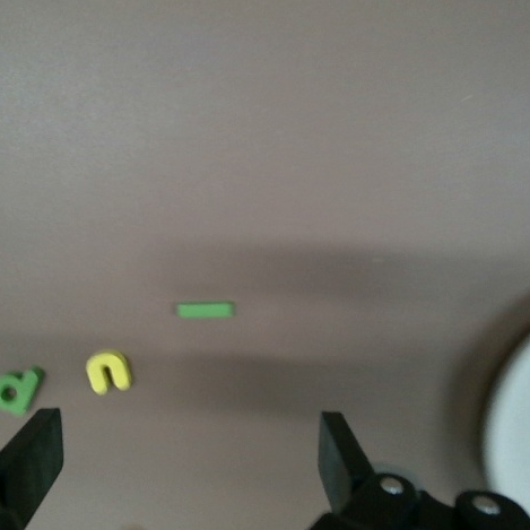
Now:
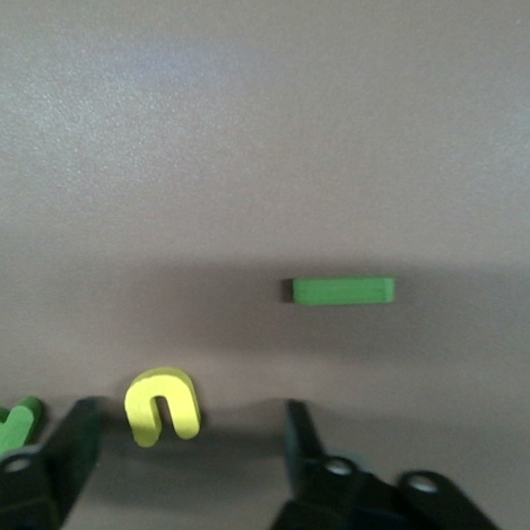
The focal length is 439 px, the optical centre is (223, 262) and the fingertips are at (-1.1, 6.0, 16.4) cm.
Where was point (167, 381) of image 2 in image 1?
[109, 357]
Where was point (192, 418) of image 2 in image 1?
[125, 380]
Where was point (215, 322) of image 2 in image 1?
[135, 324]
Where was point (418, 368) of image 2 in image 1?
[249, 352]
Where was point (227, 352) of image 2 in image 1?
[143, 340]
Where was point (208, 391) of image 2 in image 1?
[134, 362]
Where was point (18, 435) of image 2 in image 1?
[29, 387]
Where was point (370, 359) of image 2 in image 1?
[222, 347]
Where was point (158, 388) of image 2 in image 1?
[105, 361]
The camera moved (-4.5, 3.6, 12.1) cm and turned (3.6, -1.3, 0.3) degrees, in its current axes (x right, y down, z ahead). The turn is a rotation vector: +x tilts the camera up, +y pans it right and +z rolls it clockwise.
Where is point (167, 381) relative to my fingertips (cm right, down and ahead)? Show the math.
Same point in image 1: (109, 357)
Lens distortion: small
With the camera's turn undone = (109, 357) rotated by (-3.6, 1.3, -0.3) degrees = (118, 386)
Disparity in x = 118 - 167 = -49 px
Pixels from centre = 118 - 223 = -105 px
Depth = (focal length * move right - pixels from centre * move ahead) / disparity = (439 * (-4.5) - (-105) * 12.1) / (-49) = (-1975.5 - (-1270.5)) / (-49) = -705 / (-49) = 14.4 cm
Right of the camera = (x - centre x) * depth / focal length = (167 - 223) * 14.4 / 439 = -1.8 cm
Down from the camera = (y - centre y) * depth / focal length = (381 - 262) * 14.4 / 439 = 3.9 cm
Offset = (right, down, depth) - fingertips = (-1.8, 3.9, 14.4) - (-1.1, 6.0, 16.4) = (-0.7, -2.1, -2.0) cm
Between the fingers? no
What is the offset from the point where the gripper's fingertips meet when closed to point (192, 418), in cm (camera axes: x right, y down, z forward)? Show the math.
Same point in image 1: (125, 380)
Lens distortion: small
With the camera's turn undone = (125, 380) rotated by (-3.6, 1.3, -0.3) degrees = (134, 410)
Disparity in x = 134 - 192 = -58 px
Pixels from centre = 134 - 223 = -89 px
Depth = (focal length * move right - pixels from centre * move ahead) / disparity = (439 * (-4.5) - (-89) * 12.1) / (-58) = (-1975.5 - (-1076.9)) / (-58) = -898.6 / (-58) = 15.5 cm
Right of the camera = (x - centre x) * depth / focal length = (192 - 223) * 15.5 / 439 = -1.1 cm
Down from the camera = (y - centre y) * depth / focal length = (418 - 262) * 15.5 / 439 = 5.5 cm
Offset = (right, down, depth) - fingertips = (-1.1, 5.5, 15.5) - (-1.1, 6.0, 16.4) = (0.0, -0.5, -0.9) cm
Between the fingers? yes
